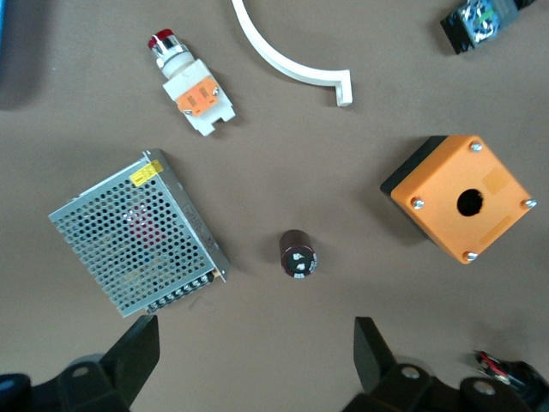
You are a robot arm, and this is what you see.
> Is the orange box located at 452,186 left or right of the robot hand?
right
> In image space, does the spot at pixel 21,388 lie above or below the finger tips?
below
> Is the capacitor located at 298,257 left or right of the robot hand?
right
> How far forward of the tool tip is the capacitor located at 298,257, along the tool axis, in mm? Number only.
113
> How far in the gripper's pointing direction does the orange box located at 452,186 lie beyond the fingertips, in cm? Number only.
8.9
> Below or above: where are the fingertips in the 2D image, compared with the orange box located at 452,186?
below
